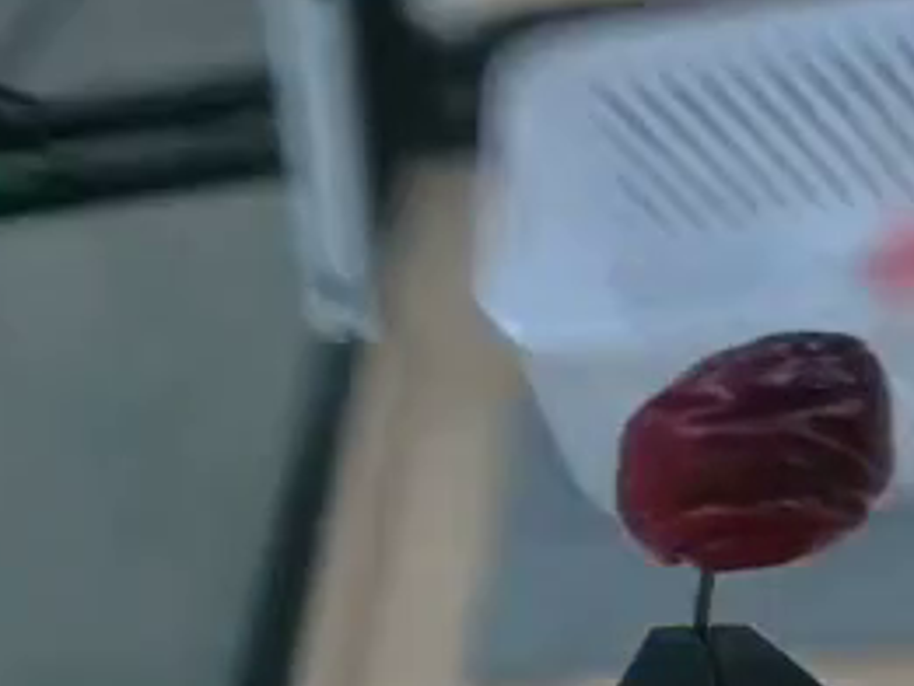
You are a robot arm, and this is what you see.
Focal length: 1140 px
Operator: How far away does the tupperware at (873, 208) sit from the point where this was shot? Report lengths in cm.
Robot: 40.5 cm
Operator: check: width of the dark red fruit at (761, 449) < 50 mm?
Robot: Yes
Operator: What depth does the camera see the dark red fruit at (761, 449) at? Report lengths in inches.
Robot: 4.3 in
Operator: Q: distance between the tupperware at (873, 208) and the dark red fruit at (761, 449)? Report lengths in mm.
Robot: 322 mm
